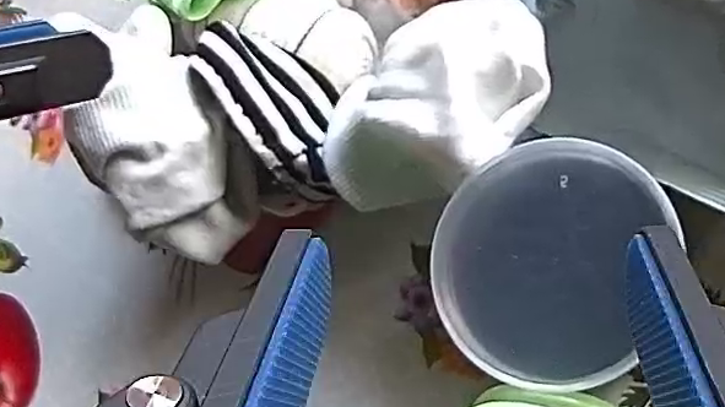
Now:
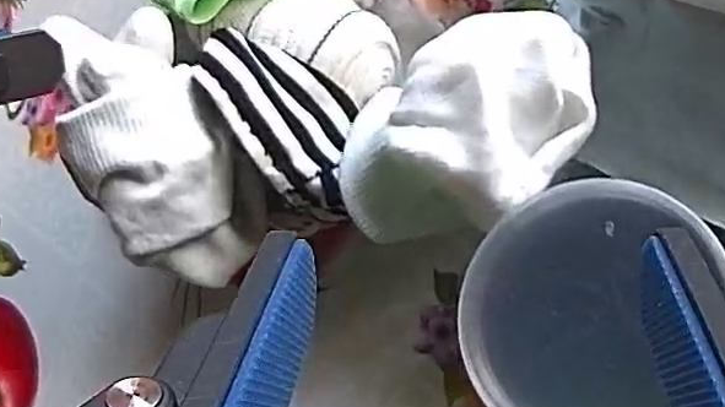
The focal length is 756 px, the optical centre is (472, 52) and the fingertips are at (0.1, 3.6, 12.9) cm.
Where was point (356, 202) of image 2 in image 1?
[339, 175]
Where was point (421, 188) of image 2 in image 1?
[396, 157]
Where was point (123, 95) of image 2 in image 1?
[126, 81]
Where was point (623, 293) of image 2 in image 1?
[579, 242]
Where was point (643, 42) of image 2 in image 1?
[591, 20]
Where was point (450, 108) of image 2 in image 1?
[419, 82]
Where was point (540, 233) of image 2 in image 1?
[503, 190]
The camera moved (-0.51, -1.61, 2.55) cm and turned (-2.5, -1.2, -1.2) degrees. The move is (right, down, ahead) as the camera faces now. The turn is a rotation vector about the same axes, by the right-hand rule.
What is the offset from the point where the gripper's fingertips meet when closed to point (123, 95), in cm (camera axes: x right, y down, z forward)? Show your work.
Match in image 1: (126, 81)
Lens distortion: significant, but it mostly cancels in the depth
With the camera's turn undone = (126, 81) rotated by (2.5, 1.2, 1.2) degrees = (145, 41)
Parallax in y = 41 - 95 = -54 px
Pixels from centre = 41 - 52 = -11 px
Depth = (focal length × move down - pixels from centre × move ahead) / parallax = (756 × (-1.61) - (-11) × 2.55) / (-54) = (-1217.16 - (-28.05)) / (-54) = -1189.11 / (-54) = 22.0 cm
Right of the camera ≈ -11.0 cm
Down from the camera ≈ 1.4 cm
From the fingertips = (right, down, depth) - fingertips = (-11.0, 1.4, 22.0) - (0.1, 3.6, 12.9) = (-11.1, -2.2, 9.1) cm
Would closing now pinch that exact spot? no
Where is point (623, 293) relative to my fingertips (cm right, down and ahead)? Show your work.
Match in image 1: (579, 242)
Lens distortion: too large to triangulate
Depth by eye ≈ 17.3 cm
Right of the camera ≈ 3.6 cm
Down from the camera ≈ 5.8 cm
From the fingertips = (right, down, depth) - fingertips = (3.6, 5.8, 17.3) - (0.1, 3.6, 12.9) = (3.5, 2.2, 4.4) cm
Would closing now pinch that exact spot? no
